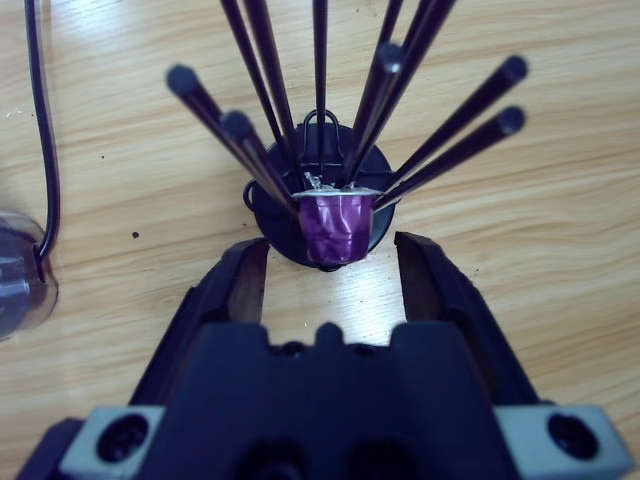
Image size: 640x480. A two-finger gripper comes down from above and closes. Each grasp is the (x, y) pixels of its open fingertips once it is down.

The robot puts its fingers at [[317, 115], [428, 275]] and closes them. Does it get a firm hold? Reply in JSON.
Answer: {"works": false, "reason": "slips"}

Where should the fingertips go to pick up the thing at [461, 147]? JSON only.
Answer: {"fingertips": [[386, 107], [463, 211]]}

